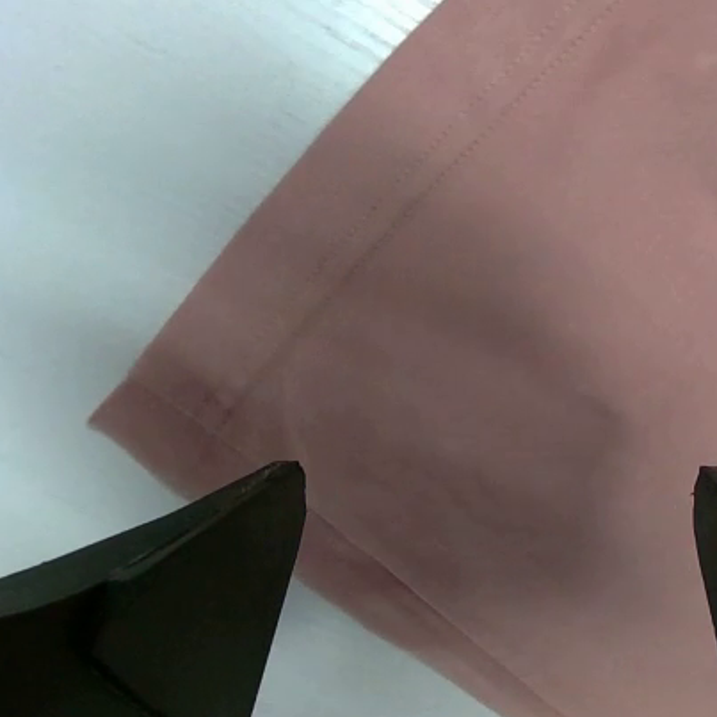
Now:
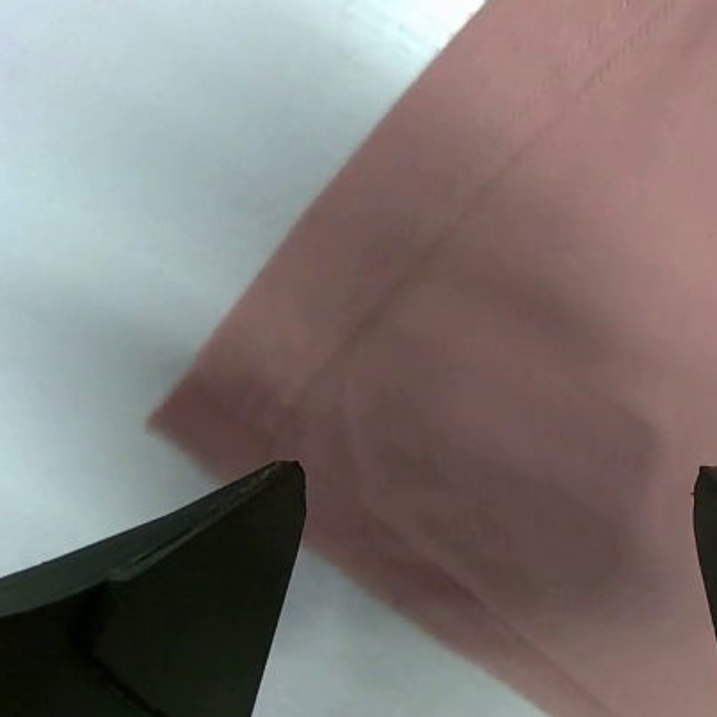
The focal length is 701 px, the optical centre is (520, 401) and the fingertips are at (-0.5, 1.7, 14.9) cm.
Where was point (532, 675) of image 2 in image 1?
[465, 664]
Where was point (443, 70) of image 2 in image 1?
[373, 96]
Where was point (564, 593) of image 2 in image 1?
[496, 585]
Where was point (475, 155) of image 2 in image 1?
[403, 173]
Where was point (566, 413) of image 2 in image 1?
[500, 410]
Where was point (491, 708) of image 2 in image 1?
[432, 701]
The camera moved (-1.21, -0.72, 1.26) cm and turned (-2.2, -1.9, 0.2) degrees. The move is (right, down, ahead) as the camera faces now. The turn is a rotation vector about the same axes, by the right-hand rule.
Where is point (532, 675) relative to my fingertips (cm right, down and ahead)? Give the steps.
Same point in image 1: (465, 664)
Lens distortion: small
With the camera's turn undone = (465, 664) rotated by (2.2, 1.9, -0.2) degrees = (490, 633)
Shift in x = 490 − 532 = -42 px
Pixels from centre = 490 − 520 = -30 px
Depth = (focal length × move right − pixels from centre × move ahead) / shift = (701 × (-1.21) − (-30) × 1.26) / (-42) = (-848.21 − (-37.8)) / (-42) = -810.41 / (-42) = 19.3 cm
Right of the camera = (x − centre x) × depth / focal length = (532 − 520) × 19.3 / 701 = 0.3 cm
Down from the camera = (y − centre y) × depth / focal length = (675 − 401) × 19.3 / 701 = 7.5 cm
Offset = (right, down, depth) − fingertips = (0.3, 7.5, 19.3) − (-0.5, 1.7, 14.9) = (0.8, 5.8, 4.4) cm
Between the fingers? no
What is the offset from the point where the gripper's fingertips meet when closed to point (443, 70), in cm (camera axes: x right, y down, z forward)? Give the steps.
Same point in image 1: (373, 96)
Lens distortion: small
With the camera's turn undone = (373, 96) rotated by (2.2, 1.9, -0.2) degrees = (394, 66)
Shift in x = 394 − 443 = -49 px
Pixels from centre = 394 − 520 = -126 px
Depth = (focal length × move right − pixels from centre × move ahead) / shift = (701 × (-1.21) − (-126) × 1.26) / (-49) = (-848.21 − (-158.76)) / (-49) = -689.45 / (-49) = 14.1 cm
Right of the camera = (x − centre x) × depth / focal length = (443 − 520) × 14.1 / 701 = -1.5 cm
Down from the camera = (y − centre y) × depth / focal length = (70 − 401) × 14.1 / 701 = -6.7 cm
Offset = (right, down, depth) − fingertips = (-1.5, -6.7, 14.1) − (-0.5, 1.7, 14.9) = (-1.0, -8.4, -0.8) cm
Between the fingers? no
